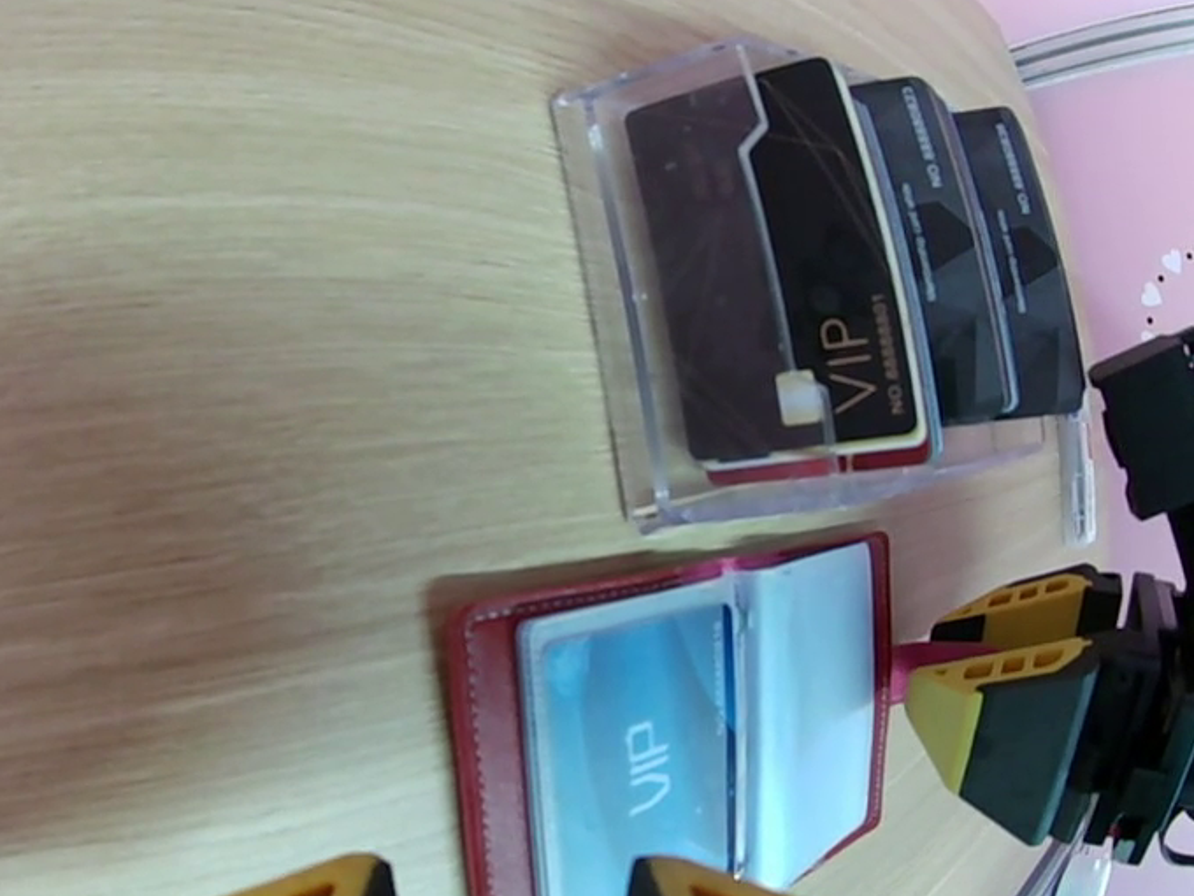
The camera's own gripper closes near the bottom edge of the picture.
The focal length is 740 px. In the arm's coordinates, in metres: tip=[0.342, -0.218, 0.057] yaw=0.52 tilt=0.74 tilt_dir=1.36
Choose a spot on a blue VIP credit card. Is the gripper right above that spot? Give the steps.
Blue VIP credit card: pixel (632, 749)
Where the gripper would land: (376, 786)
Error right in the image ~ 0.053 m
Error up in the image ~ 0.003 m
Image right, in the arm's axes = (cos(yaw), sin(yaw)) = (cos(0.52), sin(0.52)) = (0.868, 0.497)
Image up, in the arm's axes = (-sin(yaw), cos(yaw)) = (-0.497, 0.868)
Move = error right * image right + error up * image up = 0.053 * (0.868, 0.497) + 0.003 * (-0.497, 0.868) = (0.045, 0.029) m
Target = tip + move = (0.342, -0.218) + (0.045, 0.029) = (0.387, -0.189) m
Length of the move = sqrt(0.045**2 + 0.029**2) = 0.054 m
Lined up (within 0.02 m)? 0.054 >= 0.02, so no
